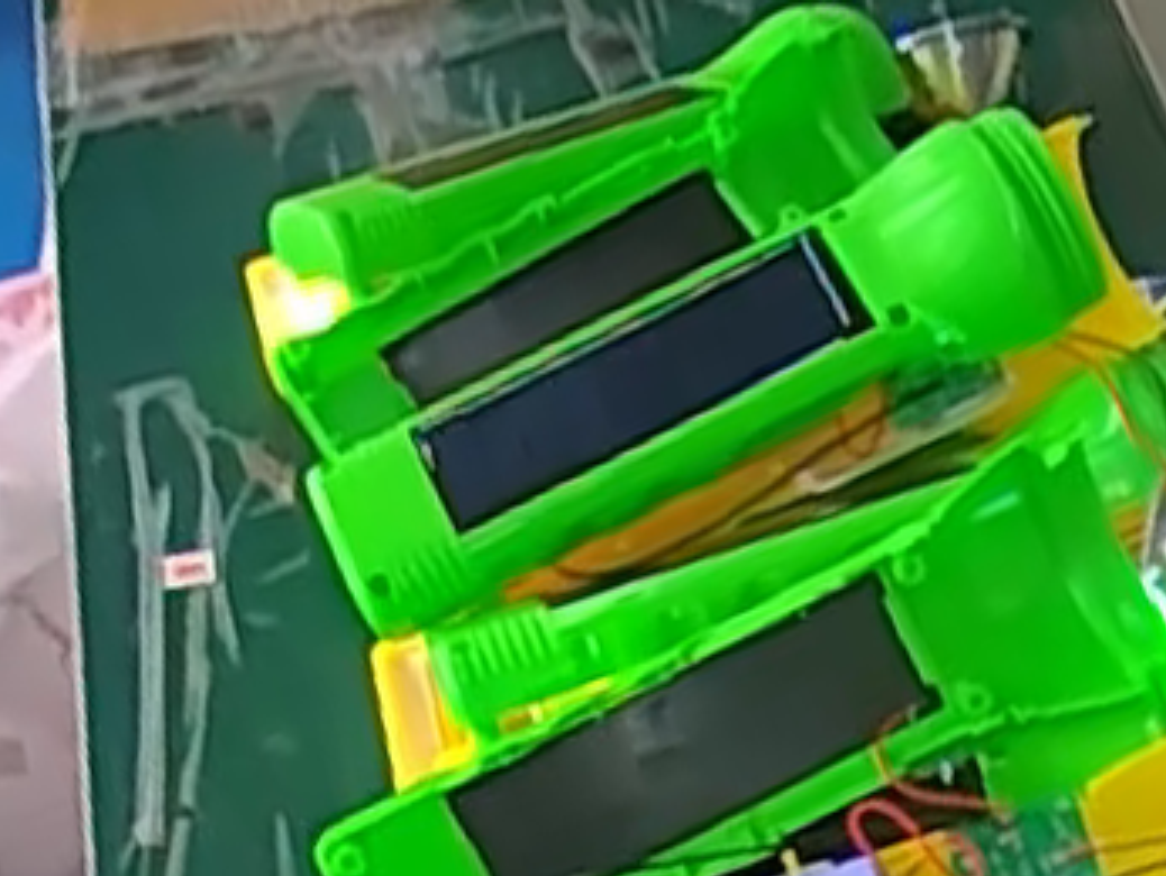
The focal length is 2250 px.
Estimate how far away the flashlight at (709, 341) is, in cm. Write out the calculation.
Edges: (351, 598), (1082, 200)
True span ≈ 17.0 cm
Span in the image = √((1082 − 351)² + (598 − 200)²) = 832 px
Distance = focal length × true span / span in the image = 2250 × 17.0 / 832 = 46.0 cm
